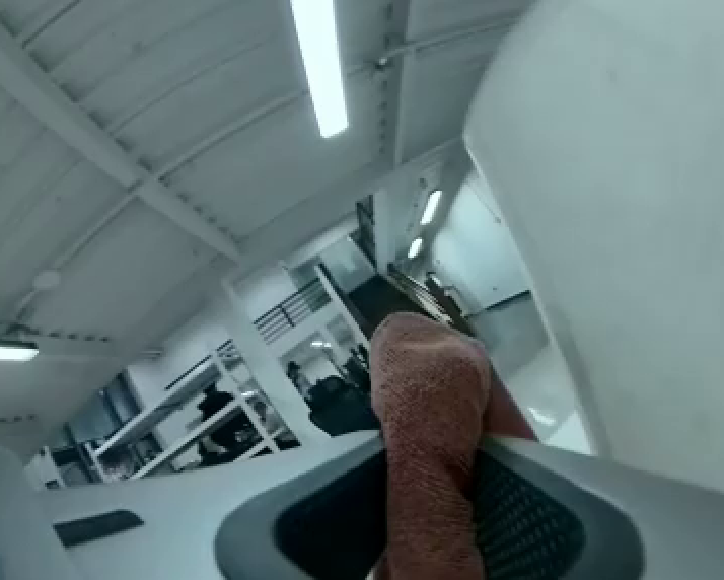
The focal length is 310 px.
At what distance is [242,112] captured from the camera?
1.98 m

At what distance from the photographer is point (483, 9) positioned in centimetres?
195.9

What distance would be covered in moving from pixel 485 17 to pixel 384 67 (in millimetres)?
1390

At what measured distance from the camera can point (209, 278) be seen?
333.6 cm

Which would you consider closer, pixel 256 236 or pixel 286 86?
pixel 286 86

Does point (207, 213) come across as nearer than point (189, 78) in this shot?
No

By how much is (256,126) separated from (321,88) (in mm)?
776

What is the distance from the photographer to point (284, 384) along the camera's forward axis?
3.09 meters

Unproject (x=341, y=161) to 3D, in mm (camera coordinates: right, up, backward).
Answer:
(-247, 1365, -3161)

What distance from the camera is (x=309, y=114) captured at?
7.661 feet

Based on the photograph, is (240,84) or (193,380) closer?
(240,84)

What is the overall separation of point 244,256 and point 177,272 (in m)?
0.73

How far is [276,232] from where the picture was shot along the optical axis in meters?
3.41

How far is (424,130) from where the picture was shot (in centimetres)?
335.5

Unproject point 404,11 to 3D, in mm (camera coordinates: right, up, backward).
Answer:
(192, 1860, -1607)

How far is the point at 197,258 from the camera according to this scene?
3.18 m

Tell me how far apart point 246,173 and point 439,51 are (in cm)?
200.7

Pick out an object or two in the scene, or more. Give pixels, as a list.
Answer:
- shade (714, 240)
- cloth (428, 485)
